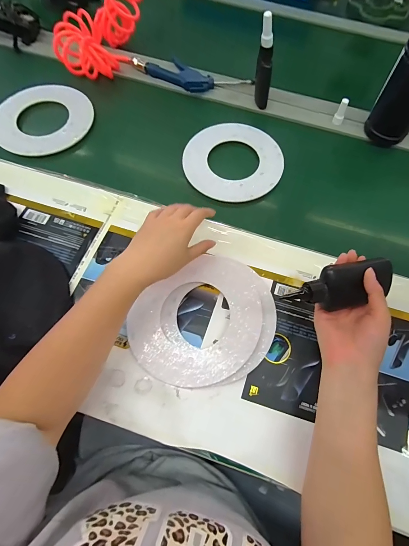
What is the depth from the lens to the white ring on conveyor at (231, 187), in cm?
53.6
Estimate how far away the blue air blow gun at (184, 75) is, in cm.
61.9
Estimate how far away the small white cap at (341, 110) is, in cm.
57.9
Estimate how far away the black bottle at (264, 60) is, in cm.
53.8
